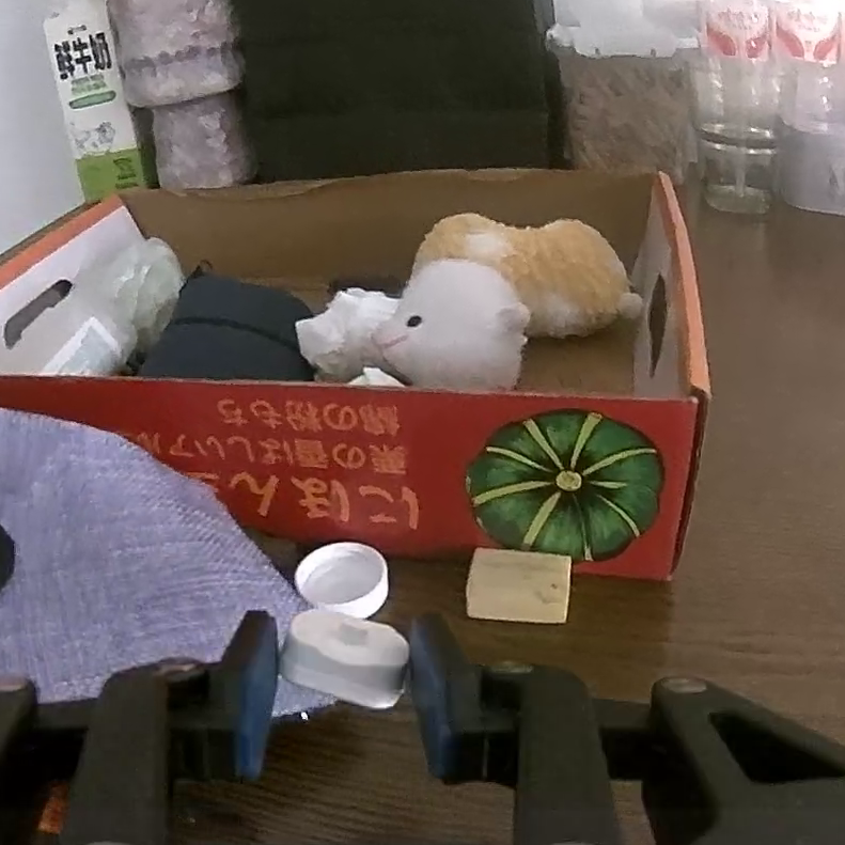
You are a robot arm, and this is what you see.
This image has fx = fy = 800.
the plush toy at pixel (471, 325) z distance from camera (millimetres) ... 319
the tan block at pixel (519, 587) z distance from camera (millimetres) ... 241
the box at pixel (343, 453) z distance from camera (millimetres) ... 251
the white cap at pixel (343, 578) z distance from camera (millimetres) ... 260
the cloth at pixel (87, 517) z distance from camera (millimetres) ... 195
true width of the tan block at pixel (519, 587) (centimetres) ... 2.3
